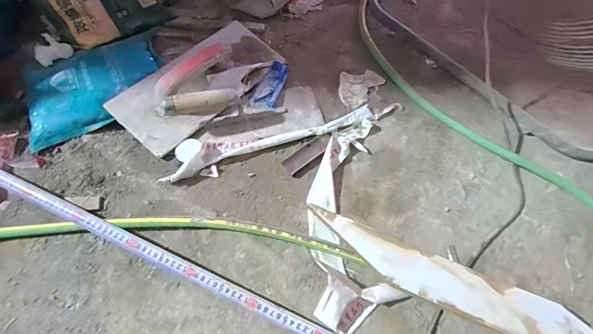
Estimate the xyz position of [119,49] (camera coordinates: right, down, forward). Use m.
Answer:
(-0.343, -0.227, 0.657)

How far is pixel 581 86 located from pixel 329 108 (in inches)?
21.43

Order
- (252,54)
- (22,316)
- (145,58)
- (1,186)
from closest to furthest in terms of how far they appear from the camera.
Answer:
(22,316) → (1,186) → (145,58) → (252,54)

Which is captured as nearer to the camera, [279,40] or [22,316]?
[22,316]

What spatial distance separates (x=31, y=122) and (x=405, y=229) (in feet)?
2.194

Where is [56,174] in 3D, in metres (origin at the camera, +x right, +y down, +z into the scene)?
(-0.406, 0.012, 0.576)

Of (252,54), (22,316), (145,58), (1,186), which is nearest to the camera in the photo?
(22,316)

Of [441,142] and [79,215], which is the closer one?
[79,215]

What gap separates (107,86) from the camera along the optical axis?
61.8 cm

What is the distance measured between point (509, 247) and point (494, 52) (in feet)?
1.328

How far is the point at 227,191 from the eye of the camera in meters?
0.567

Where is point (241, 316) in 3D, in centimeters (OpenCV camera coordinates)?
(-7.7, 21.1, 48.0)

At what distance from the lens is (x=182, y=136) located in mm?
605

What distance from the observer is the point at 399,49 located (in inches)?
29.18

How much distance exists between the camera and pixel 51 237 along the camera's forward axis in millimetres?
529

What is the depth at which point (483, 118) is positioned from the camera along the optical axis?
25.87 inches

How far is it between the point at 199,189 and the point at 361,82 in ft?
1.252

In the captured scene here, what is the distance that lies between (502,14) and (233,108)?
0.641m

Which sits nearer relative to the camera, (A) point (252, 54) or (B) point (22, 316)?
(B) point (22, 316)

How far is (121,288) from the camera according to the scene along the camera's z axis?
1.637 ft

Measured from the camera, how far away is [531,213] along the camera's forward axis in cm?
57.3

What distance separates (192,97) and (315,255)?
32.0 centimetres

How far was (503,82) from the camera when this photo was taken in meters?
0.709
